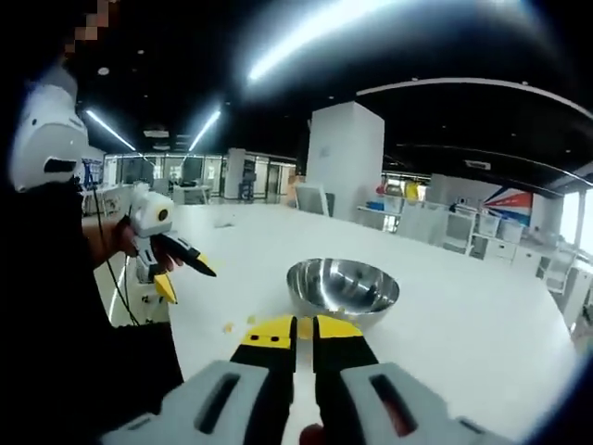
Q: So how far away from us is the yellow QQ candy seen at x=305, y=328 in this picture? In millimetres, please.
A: The depth is 105 millimetres.
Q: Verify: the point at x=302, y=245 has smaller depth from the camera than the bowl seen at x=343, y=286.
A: No.
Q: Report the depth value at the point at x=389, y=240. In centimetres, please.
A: Roughly 98.2 centimetres.
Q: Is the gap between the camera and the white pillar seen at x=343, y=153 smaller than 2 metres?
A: No.
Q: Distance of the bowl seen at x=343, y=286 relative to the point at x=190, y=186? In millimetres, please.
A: That's roughly 6092 millimetres.
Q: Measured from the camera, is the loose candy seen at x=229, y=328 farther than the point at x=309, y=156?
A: No.
